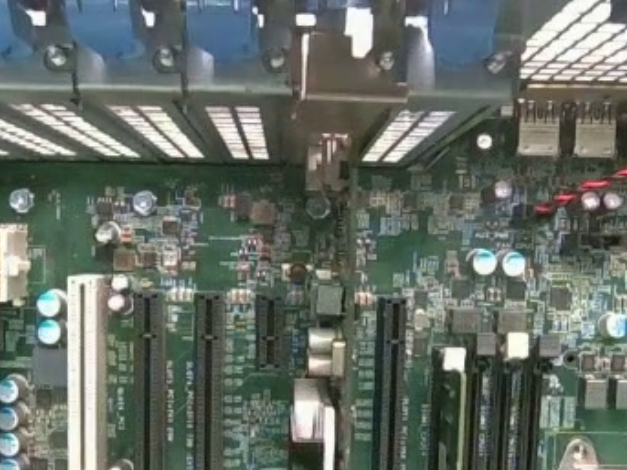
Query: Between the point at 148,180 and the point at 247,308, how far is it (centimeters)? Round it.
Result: approx. 5 centimetres
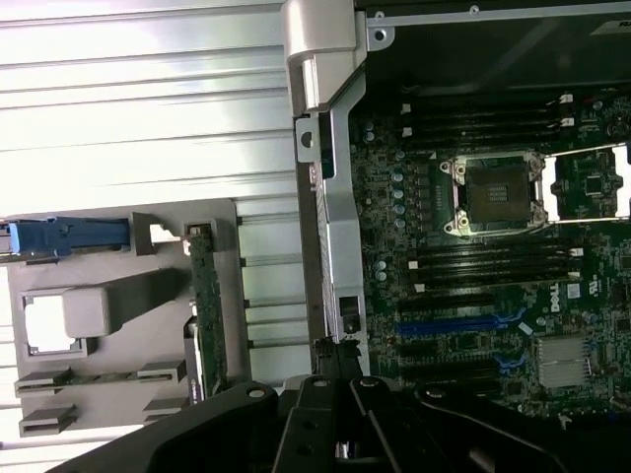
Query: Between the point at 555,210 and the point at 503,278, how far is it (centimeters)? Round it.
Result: approx. 7 centimetres
